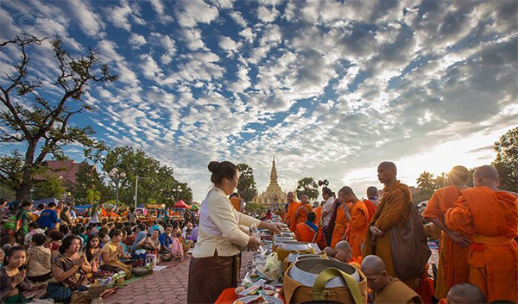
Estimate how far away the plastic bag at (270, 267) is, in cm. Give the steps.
Edges: (272, 252), (272, 280)
Actual size ≈ 22.9 cm
Size in the image = 280 − 252 = 28 px
Focal length ≈ 270 px
Distance from the camera = focal length × actual size / size in the image = 270 × 22.9 / 28 = 220.8 cm
